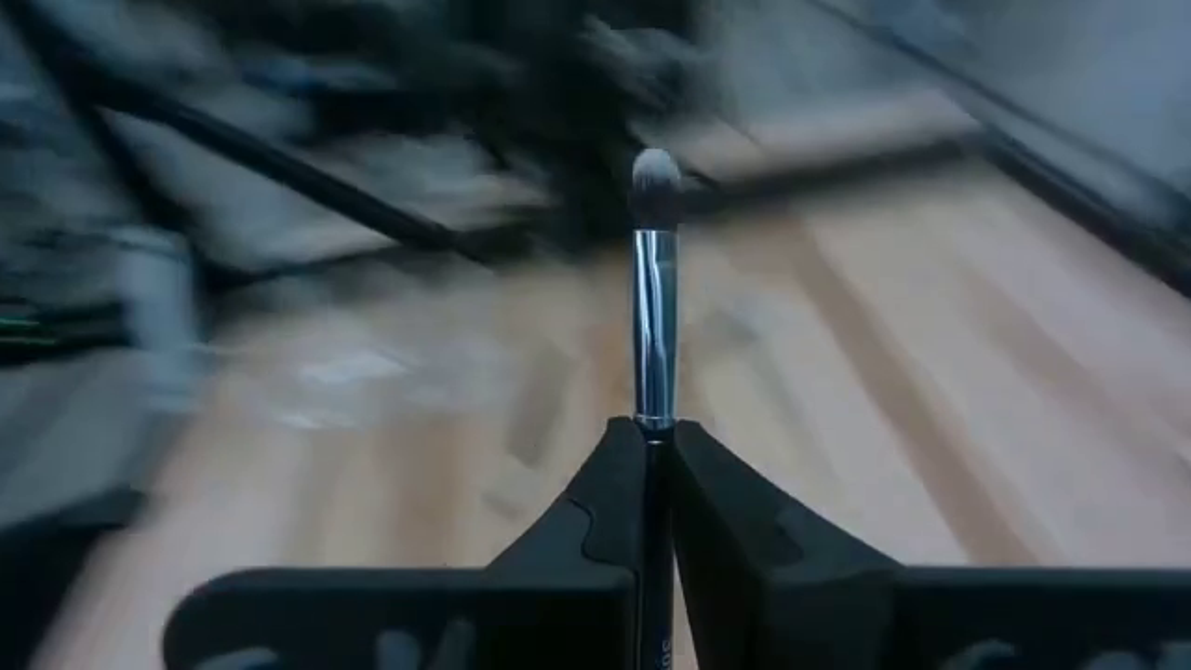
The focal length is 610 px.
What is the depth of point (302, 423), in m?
0.441
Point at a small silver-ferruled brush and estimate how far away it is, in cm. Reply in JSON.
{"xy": [655, 196], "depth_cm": 10.1}
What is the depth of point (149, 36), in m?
0.425
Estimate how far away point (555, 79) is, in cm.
47.2
